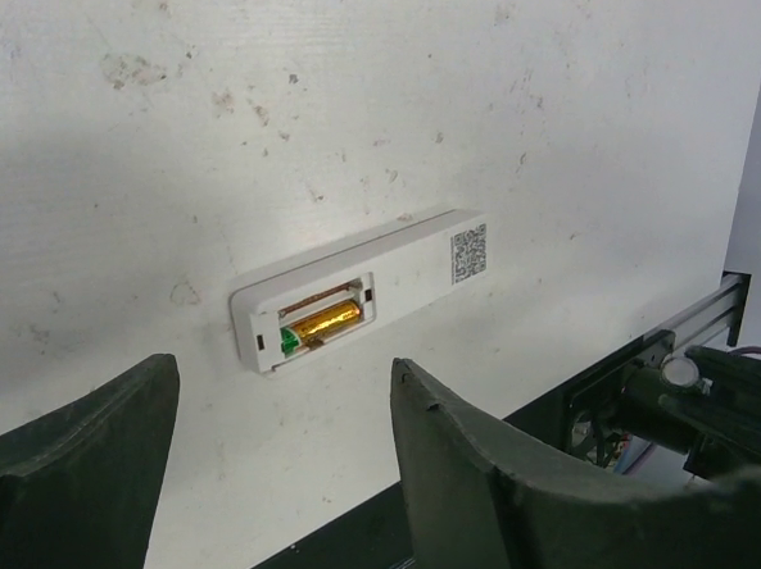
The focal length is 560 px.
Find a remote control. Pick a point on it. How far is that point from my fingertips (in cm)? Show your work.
Where the fingertips would meet: pixel (283, 366), depth ≈ 14.9 cm
Remote control: pixel (416, 254), depth ≈ 25.7 cm
Forward = object depth - fingertip depth = 25.7 - 14.9 = 10.8 cm
Right of the fingertips ≈ 5.8 cm
Down from the fingertips ≈ -3.9 cm
Distance = sqrt(forward^2 + right^2 + down^2) = sqrt(10.8^2 + 5.8^2 + (-3.9)^2) = 12.9 cm
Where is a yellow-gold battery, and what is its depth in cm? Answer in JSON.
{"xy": [329, 315], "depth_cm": 23.6}
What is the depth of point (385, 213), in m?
0.27
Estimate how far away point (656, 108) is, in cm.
41.7
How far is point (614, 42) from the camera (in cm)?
35.9
